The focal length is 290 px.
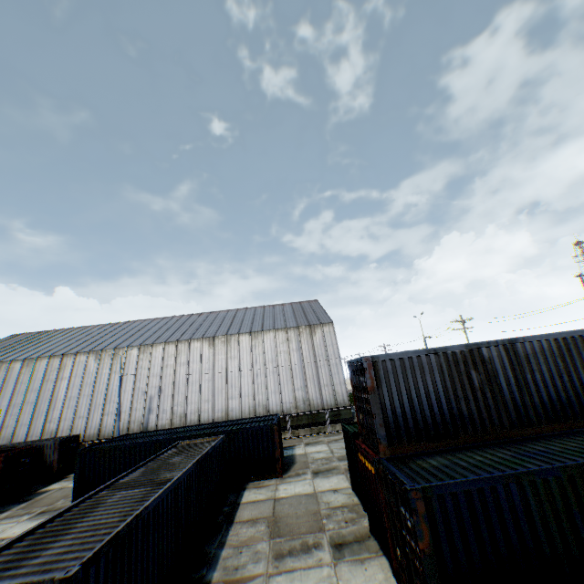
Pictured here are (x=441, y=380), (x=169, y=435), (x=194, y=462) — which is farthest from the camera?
(x=169, y=435)

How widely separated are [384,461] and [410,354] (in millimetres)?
3323

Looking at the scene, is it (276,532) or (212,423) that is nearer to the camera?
(276,532)

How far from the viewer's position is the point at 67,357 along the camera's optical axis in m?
33.8

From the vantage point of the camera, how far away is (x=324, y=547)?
9.92 m

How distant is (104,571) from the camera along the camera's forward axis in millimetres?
5586

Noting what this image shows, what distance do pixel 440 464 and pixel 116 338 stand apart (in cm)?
4069

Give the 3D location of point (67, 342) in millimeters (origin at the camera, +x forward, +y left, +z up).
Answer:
(38469, 29633, -6672)

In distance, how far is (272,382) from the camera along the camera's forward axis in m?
32.1

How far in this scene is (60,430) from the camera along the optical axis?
1183 inches

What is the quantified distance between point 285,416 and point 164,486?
2322cm

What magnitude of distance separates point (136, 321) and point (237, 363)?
2249 centimetres

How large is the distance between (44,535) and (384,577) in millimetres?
8691

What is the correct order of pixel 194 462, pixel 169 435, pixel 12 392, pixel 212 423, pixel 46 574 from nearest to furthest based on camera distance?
pixel 46 574 → pixel 194 462 → pixel 169 435 → pixel 212 423 → pixel 12 392

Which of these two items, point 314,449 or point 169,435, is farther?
point 314,449

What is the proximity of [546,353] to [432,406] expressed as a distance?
439cm

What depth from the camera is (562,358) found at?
32.0ft

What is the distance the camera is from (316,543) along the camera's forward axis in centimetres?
1020

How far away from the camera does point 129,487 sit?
9.32m

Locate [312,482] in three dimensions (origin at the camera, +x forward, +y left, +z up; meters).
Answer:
(16.03, -1.13, -10.45)

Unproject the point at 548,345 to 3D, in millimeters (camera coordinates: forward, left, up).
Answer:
(9875, -8687, -1805)

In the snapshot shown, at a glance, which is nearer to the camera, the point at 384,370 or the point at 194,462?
the point at 384,370

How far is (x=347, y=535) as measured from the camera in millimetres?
10453
